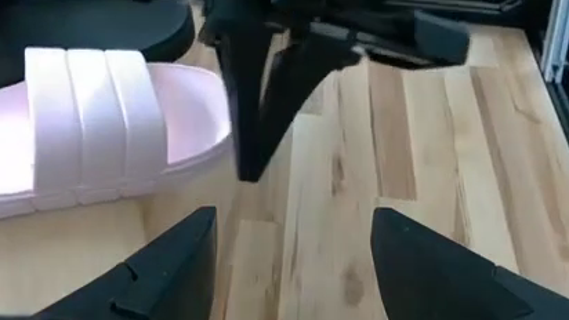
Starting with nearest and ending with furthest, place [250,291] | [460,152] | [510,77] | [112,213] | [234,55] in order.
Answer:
[234,55] → [112,213] → [250,291] → [460,152] → [510,77]

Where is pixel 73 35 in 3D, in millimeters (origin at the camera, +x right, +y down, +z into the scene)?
(-157, -93, 323)

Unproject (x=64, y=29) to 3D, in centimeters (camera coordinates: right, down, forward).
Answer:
(-16.6, -9.8, 32.7)

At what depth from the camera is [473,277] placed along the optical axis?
72 millimetres

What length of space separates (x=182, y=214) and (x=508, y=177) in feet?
1.149

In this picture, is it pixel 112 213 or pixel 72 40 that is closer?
pixel 112 213

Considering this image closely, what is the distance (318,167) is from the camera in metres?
0.487

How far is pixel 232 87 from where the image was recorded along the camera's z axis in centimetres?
19.9

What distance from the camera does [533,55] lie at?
62.4cm

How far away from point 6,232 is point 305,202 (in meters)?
0.275

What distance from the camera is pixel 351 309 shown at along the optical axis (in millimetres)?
400

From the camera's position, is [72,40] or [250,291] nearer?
[72,40]

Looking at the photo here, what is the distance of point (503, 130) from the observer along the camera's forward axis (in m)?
0.538

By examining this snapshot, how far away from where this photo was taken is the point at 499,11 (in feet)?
2.121

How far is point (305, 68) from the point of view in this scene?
0.692 ft

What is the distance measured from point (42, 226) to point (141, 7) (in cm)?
18.5

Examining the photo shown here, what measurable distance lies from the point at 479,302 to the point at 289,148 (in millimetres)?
436
